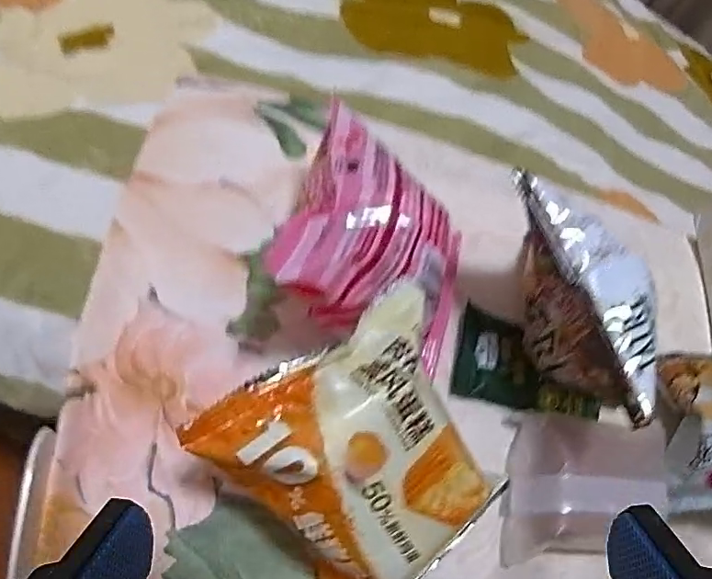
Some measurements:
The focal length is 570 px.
(1) What's the depth of point (443, 348) in this frame?
1: 17.7 cm 2: 30.5 cm
Solution: 2: 30.5 cm
(2) Is it point (16, 332) or point (113, 435) that's closer to the camera?
1: point (113, 435) 2: point (16, 332)
Solution: 1: point (113, 435)
(3) Which has more distance from the camera: point (181, 108) or point (225, 341)?
1: point (181, 108) 2: point (225, 341)
Solution: 1: point (181, 108)
(4) Can you tell how far point (548, 403) is from the camera?
1: 30.6 cm 2: 44.3 cm 3: 64.2 cm
Solution: 1: 30.6 cm
(5) Depth reading at point (47, 525)?
1: 19.5 cm 2: 42.3 cm
Solution: 1: 19.5 cm
